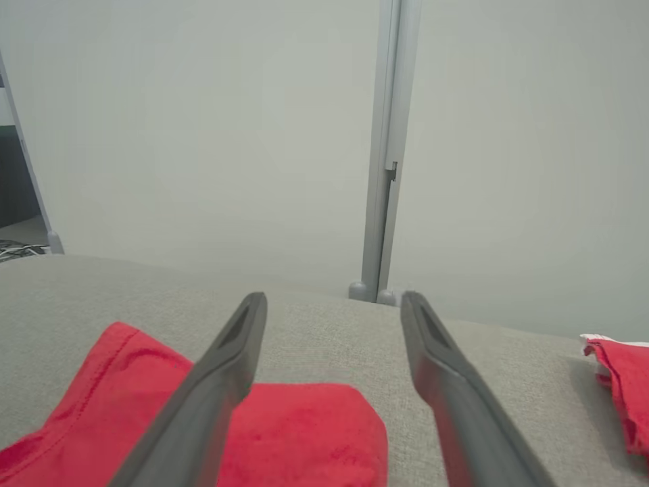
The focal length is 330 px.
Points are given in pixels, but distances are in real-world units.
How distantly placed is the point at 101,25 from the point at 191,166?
1.151 feet

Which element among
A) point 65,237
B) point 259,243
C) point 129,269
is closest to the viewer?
point 129,269

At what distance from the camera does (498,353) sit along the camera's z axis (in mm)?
312

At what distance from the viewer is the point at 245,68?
2.197 ft

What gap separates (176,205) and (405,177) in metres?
0.550

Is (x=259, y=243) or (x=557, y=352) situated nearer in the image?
(x=557, y=352)

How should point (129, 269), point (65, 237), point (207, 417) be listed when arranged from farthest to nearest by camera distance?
point (65, 237) → point (129, 269) → point (207, 417)

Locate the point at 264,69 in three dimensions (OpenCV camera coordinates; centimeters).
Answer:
(-11.3, -32.8, 65.8)

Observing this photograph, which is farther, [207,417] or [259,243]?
[259,243]

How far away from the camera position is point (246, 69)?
670 millimetres

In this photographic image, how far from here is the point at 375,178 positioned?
649 mm

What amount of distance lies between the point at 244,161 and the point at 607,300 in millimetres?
729

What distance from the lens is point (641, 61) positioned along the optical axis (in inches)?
17.86

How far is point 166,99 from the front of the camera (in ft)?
2.449

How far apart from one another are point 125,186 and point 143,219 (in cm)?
9.2

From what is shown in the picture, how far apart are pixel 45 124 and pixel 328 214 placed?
0.801 metres

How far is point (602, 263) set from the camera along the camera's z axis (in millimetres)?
536

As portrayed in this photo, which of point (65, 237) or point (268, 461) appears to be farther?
point (65, 237)

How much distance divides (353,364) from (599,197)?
499 millimetres

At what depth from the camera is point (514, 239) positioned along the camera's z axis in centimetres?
57.6

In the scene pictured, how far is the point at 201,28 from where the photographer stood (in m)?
0.675

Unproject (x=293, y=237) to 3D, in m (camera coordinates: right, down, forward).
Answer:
(-0.068, -0.012, 0.744)

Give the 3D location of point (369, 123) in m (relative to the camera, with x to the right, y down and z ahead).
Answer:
(0.081, -0.216, 0.624)
